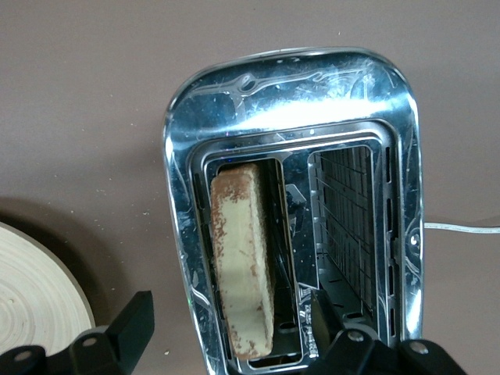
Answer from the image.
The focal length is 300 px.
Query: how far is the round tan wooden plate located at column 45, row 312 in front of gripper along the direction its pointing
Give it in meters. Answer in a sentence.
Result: The forward distance from the fingertips along the gripper's pointing direction to the round tan wooden plate located at column 45, row 312 is 0.189 meters.
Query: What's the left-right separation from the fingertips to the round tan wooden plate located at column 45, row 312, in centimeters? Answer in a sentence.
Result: The arm's lateral step to align the jaws with the round tan wooden plate located at column 45, row 312 is 23.7 centimeters to the left.
